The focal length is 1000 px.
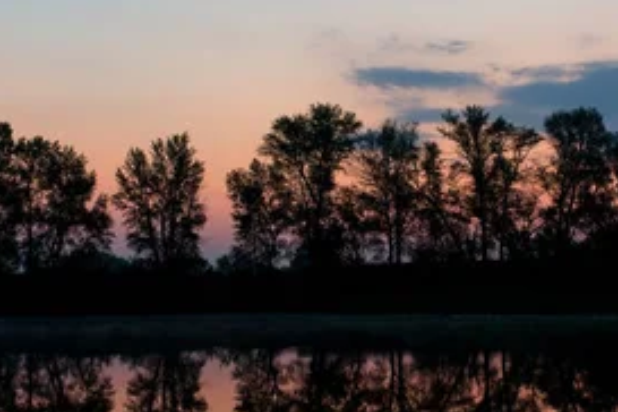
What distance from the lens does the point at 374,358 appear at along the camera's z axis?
35.9m

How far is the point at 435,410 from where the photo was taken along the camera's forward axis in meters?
21.8

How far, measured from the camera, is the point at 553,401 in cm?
2237

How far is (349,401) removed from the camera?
77.8 feet

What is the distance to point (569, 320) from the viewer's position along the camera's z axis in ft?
188

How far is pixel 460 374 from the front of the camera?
96.3 feet

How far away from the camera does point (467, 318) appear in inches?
2446

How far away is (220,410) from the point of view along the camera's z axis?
2287cm
